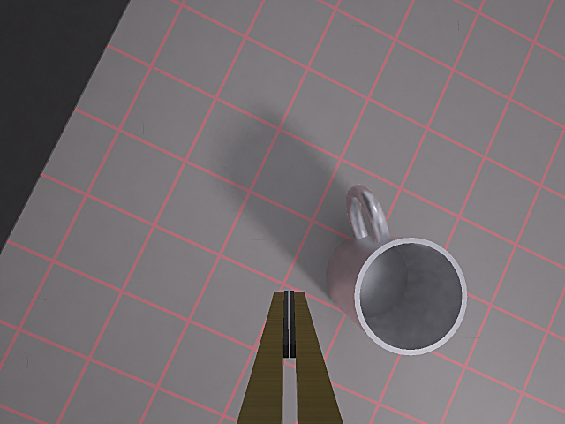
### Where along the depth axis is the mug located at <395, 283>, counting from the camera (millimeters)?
Approximately 286 millimeters.

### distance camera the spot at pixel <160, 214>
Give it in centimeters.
Approximately 27.5 centimeters.

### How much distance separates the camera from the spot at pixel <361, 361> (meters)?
Approximately 0.286 meters.

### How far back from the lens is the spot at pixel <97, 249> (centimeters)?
Approximately 27.0 centimeters.

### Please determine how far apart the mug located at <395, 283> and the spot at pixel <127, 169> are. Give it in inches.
Approximately 8.5 inches.

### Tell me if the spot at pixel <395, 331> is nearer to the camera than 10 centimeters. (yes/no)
No.

